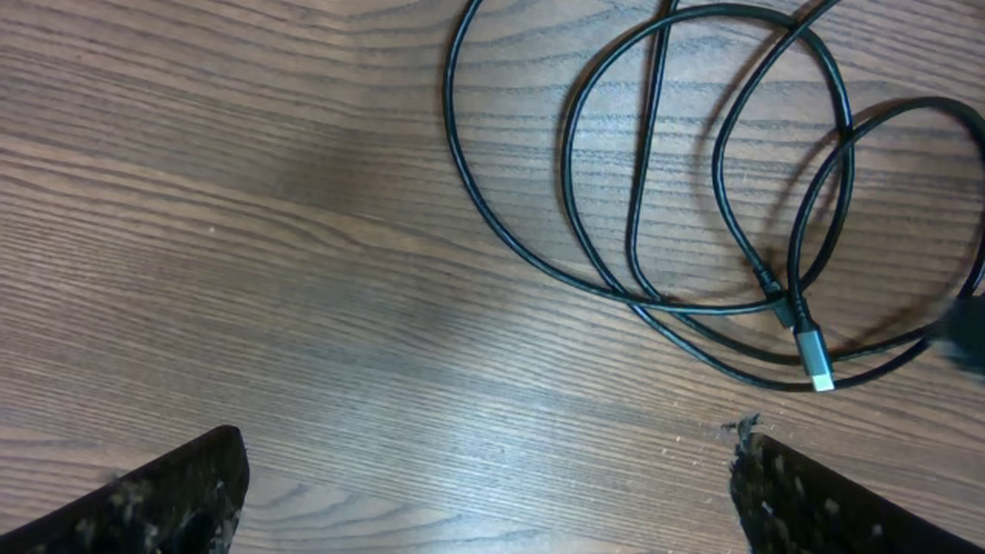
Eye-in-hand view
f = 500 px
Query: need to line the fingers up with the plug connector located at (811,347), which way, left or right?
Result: right
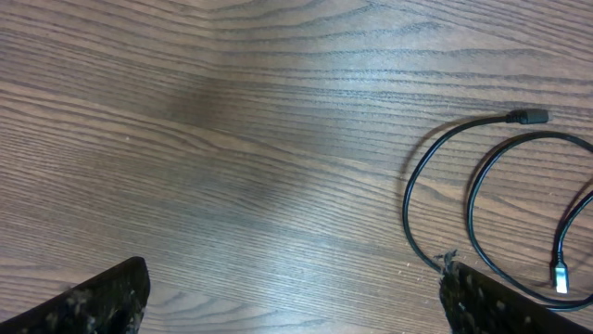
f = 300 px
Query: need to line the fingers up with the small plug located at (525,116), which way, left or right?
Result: right
